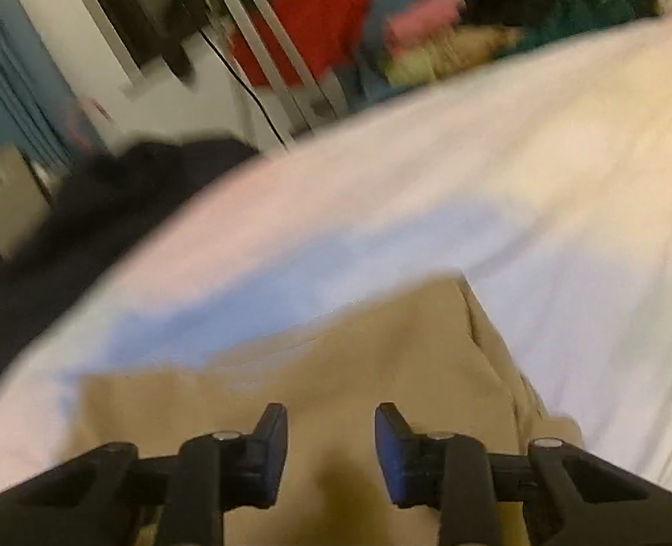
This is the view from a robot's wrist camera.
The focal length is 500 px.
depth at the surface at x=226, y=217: 53.8 cm
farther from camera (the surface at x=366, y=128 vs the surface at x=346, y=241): the surface at x=366, y=128
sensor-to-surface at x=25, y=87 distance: 163.5 cm
